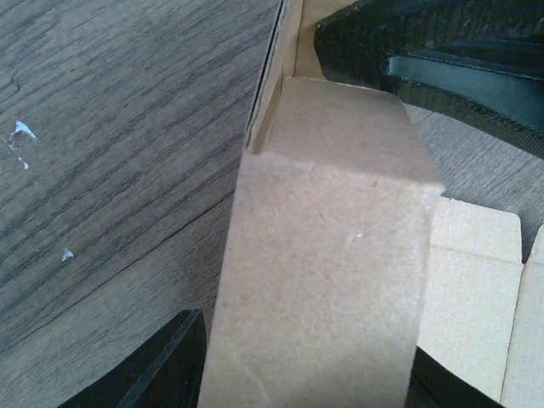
### Compared with pixel 149,358, is pixel 453,198 closer to the camera? Return a boolean.
False

### Compare the depth of pixel 237,112 and pixel 297,184. Which is farther?
Pixel 237,112

### Measure pixel 453,198 to pixel 516,172, straight line. Use centimeters.
5 cm

